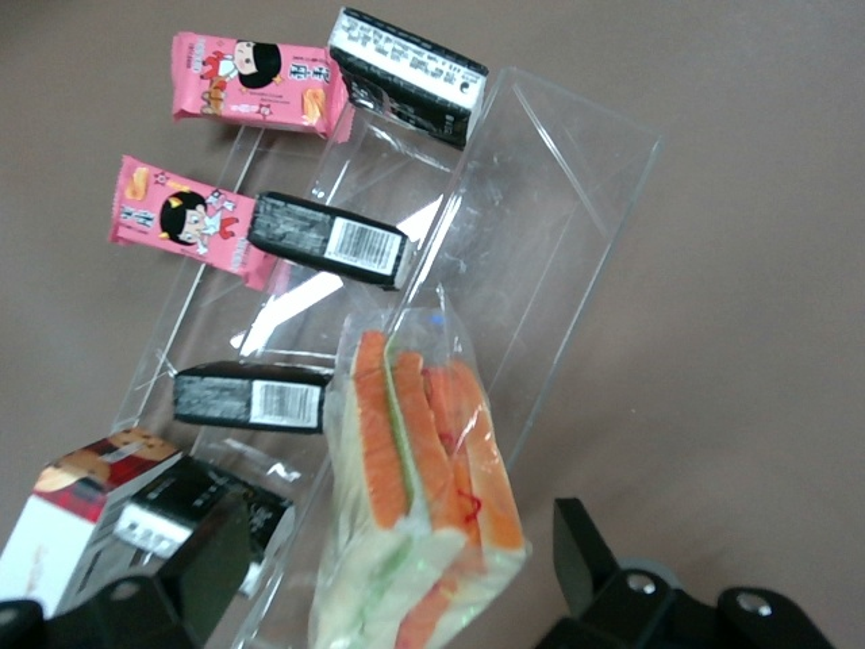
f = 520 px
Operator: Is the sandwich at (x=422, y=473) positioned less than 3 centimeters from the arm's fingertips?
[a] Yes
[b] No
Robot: [a] Yes
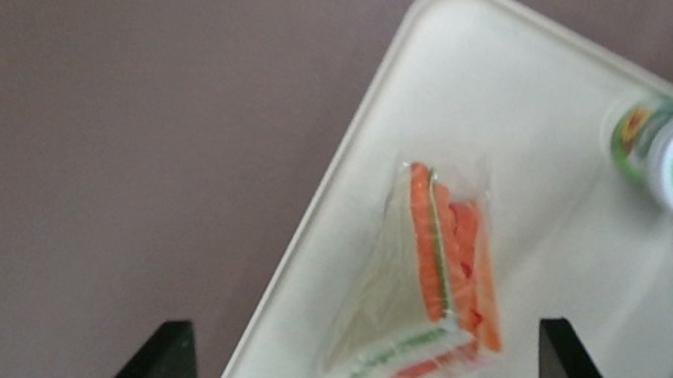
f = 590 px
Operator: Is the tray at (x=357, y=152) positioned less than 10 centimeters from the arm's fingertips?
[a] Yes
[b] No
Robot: [b] No
